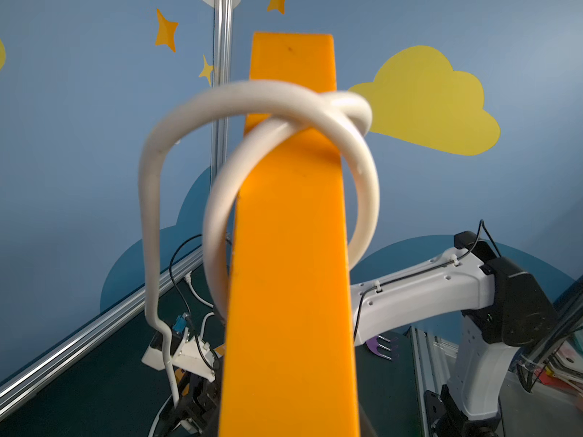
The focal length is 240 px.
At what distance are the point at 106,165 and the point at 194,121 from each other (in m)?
0.50

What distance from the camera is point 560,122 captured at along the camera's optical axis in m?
0.52

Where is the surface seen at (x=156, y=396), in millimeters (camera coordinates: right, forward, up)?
(-261, 446, -321)

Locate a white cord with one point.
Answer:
[182,124]

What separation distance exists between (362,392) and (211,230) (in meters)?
0.07

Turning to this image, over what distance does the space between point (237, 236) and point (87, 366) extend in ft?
2.06

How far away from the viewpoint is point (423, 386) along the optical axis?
58.6 cm

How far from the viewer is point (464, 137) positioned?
572mm

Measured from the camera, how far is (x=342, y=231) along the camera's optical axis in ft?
0.20

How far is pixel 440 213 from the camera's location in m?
0.63

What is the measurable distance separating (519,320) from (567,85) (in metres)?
0.49

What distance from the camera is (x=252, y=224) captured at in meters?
0.06

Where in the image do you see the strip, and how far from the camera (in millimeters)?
(288, 265), 59 millimeters

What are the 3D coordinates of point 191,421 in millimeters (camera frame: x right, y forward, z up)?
(-27, 61, -51)

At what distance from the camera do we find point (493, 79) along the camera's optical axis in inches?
20.92

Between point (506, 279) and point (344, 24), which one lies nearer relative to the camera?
point (506, 279)

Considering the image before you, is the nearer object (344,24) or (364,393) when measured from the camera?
(364,393)

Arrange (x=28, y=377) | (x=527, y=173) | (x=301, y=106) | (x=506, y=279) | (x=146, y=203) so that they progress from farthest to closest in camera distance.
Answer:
(x=527, y=173), (x=28, y=377), (x=506, y=279), (x=146, y=203), (x=301, y=106)

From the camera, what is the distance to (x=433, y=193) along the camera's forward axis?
24.55 inches
